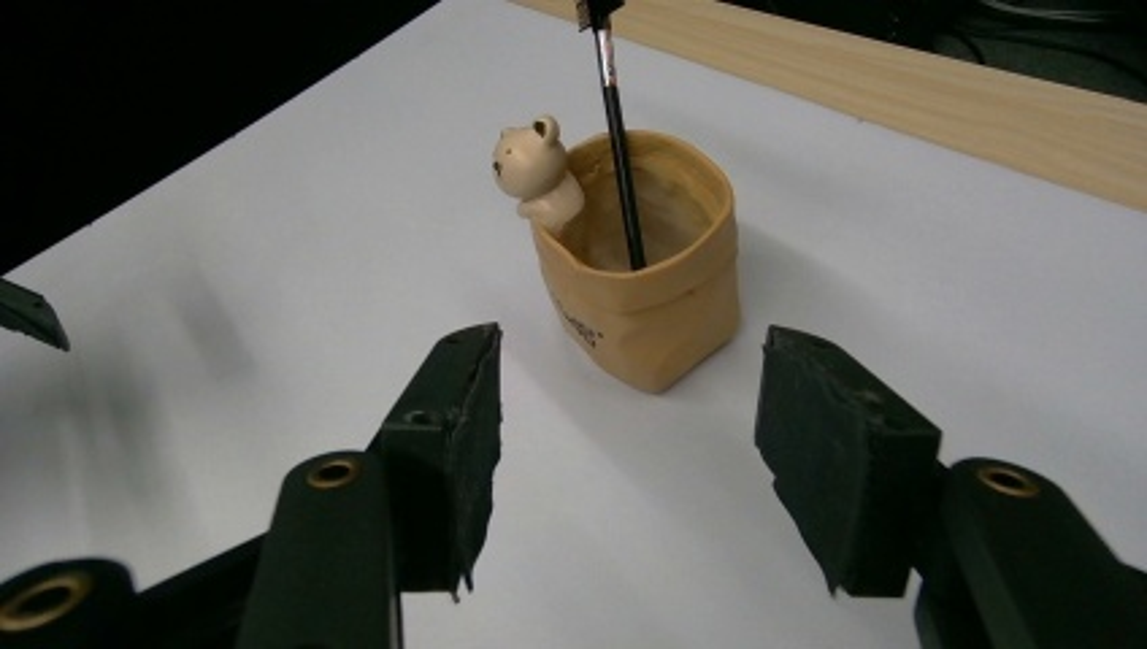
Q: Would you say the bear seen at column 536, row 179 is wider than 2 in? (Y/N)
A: N
